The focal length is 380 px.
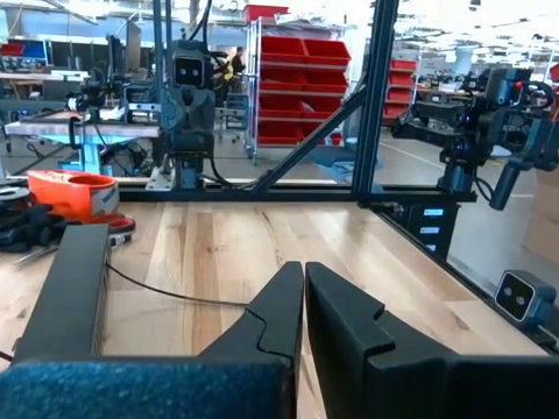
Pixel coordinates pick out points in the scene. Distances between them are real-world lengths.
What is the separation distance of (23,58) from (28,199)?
3787 mm

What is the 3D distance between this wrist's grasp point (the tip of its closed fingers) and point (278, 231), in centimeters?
51.7

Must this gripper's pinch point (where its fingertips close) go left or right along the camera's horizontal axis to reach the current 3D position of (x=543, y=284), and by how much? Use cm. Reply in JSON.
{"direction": "right", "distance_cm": 27.0}

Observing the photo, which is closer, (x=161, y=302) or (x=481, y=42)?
(x=161, y=302)

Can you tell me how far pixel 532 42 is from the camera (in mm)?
3706

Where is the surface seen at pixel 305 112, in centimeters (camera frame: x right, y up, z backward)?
(21.5, 80.4, -314.3)

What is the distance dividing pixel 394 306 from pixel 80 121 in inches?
85.10

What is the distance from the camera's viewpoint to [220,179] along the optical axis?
774 mm

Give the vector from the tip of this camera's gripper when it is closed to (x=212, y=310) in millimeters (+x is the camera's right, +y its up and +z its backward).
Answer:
(-81, -90, -301)

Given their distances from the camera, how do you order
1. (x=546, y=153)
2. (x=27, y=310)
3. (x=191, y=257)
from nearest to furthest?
1. (x=27, y=310)
2. (x=191, y=257)
3. (x=546, y=153)

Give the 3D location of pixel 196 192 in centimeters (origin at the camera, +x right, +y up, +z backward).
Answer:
(-16.3, 3.3, -73.4)

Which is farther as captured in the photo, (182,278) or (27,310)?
(182,278)

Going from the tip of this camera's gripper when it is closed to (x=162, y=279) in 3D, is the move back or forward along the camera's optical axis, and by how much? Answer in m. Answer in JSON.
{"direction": "forward", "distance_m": 0.352}

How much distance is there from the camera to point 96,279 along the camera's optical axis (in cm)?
35.8

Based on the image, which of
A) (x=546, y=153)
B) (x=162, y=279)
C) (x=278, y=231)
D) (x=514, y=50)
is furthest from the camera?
(x=514, y=50)

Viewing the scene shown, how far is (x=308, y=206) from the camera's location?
29.50 inches

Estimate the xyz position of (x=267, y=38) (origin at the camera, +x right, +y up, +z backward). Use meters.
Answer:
(-0.101, 1.375, -3.046)

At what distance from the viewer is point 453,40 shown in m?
3.904

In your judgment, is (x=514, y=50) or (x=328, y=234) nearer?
(x=328, y=234)

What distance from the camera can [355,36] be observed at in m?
3.432

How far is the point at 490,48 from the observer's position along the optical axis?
12.685ft

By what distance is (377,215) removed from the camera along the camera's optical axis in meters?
0.721

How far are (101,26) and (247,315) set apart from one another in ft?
13.867

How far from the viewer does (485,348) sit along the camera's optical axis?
376 mm

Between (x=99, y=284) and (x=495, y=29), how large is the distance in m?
4.553

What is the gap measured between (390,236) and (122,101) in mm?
2260

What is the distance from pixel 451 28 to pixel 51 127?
12.406 feet
